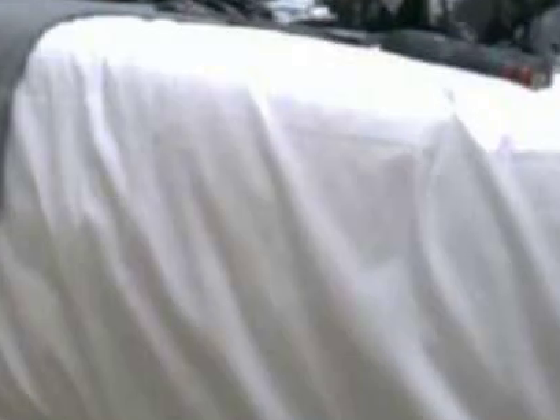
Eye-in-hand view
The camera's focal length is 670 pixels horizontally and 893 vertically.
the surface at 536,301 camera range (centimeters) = 36.4
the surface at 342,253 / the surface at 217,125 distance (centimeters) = 11.5
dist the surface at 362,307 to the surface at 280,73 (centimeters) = 13.8
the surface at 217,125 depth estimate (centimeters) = 46.5
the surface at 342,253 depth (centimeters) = 41.6
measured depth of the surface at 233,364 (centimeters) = 43.9
